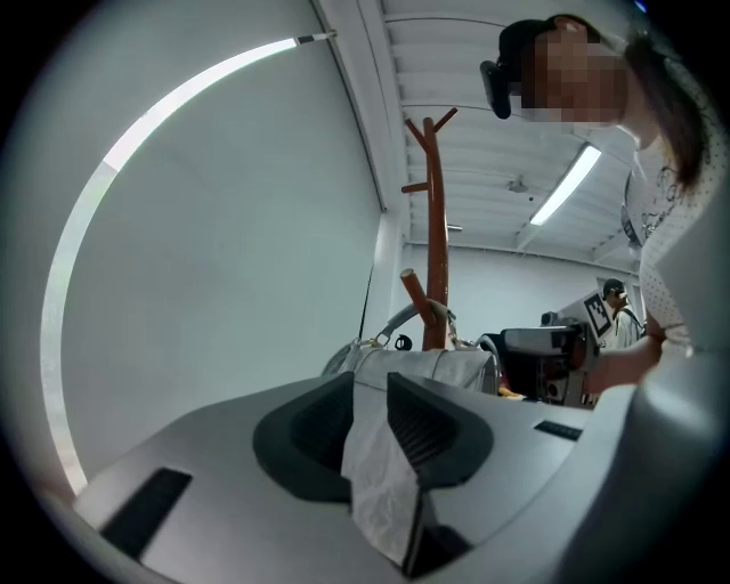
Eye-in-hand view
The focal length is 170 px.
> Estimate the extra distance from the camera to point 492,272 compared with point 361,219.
1.18 m
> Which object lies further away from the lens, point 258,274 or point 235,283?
point 258,274
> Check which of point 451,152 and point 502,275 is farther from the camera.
point 502,275
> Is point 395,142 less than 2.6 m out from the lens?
yes
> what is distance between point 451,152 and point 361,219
1.27 m
